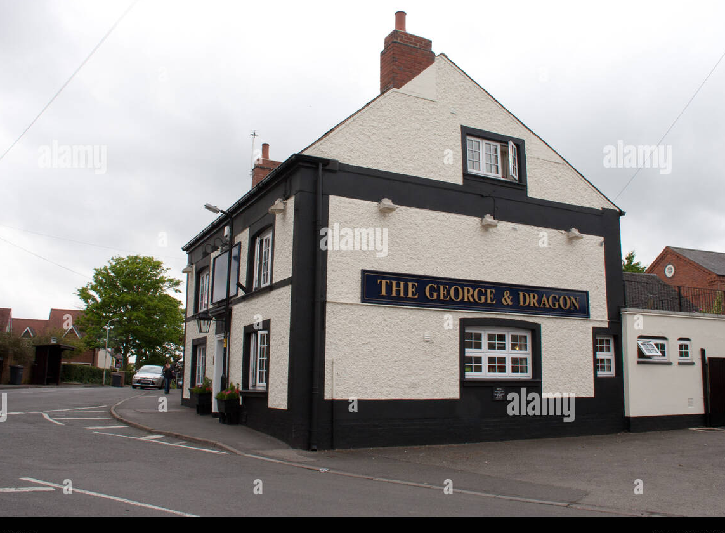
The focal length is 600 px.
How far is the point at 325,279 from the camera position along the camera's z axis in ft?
43.1

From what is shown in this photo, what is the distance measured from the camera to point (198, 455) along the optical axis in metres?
11.2

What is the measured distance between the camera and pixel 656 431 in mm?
17159

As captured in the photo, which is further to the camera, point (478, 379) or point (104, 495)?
point (478, 379)

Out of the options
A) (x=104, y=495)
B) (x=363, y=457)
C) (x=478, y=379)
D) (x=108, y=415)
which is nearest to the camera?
(x=104, y=495)

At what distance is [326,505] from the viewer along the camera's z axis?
7.14 metres

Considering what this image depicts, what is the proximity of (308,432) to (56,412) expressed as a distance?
32.6 feet

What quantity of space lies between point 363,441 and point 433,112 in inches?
325

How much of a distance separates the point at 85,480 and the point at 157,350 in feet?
193

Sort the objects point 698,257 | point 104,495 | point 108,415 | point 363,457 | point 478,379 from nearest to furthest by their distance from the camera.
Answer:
point 104,495
point 363,457
point 478,379
point 108,415
point 698,257

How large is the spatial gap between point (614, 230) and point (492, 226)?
4759mm

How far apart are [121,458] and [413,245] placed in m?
7.71

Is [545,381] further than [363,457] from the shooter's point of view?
Yes

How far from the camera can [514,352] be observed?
15562 millimetres

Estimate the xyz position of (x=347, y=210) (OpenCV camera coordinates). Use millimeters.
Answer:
(-347, -1274, 13699)

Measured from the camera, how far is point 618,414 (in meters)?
16.8

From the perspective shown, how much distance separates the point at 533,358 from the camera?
15678 millimetres

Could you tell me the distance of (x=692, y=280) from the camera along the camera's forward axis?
1650 inches

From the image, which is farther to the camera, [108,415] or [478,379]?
[108,415]

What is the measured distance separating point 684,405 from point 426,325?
930cm

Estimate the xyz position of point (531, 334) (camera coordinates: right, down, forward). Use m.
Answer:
(4.40, 1.76, 15.81)

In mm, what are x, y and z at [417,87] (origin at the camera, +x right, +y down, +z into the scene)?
(1398, -4550, 15381)

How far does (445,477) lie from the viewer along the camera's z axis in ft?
32.7
